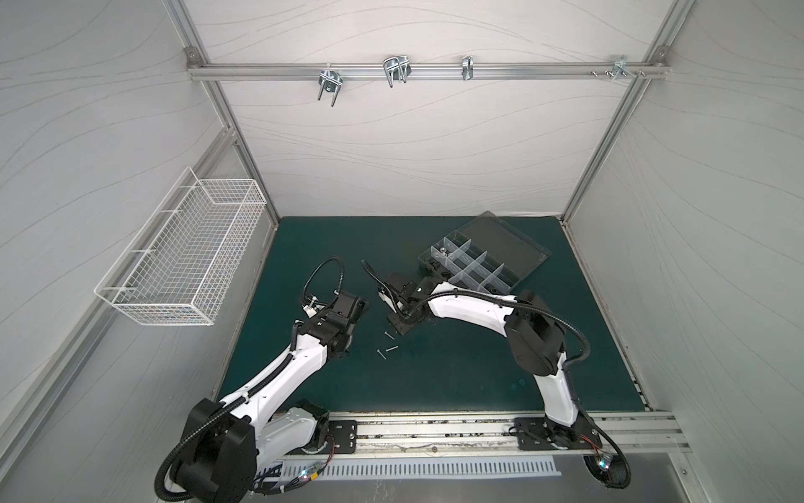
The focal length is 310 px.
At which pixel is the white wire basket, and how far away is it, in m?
(182, 268), 0.697 m
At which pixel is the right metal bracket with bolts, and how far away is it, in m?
(620, 68), 0.786 m
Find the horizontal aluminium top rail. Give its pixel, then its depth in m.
(383, 71), 0.691 m
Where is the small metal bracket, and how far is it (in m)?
(468, 73), 0.803 m
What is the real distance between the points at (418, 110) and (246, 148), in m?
0.581
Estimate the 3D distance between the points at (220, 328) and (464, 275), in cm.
76.4
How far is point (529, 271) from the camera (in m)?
1.051
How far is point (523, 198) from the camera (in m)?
1.228
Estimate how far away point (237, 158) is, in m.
1.024
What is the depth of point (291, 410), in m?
0.633
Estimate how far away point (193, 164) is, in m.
0.812
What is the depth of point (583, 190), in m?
1.156
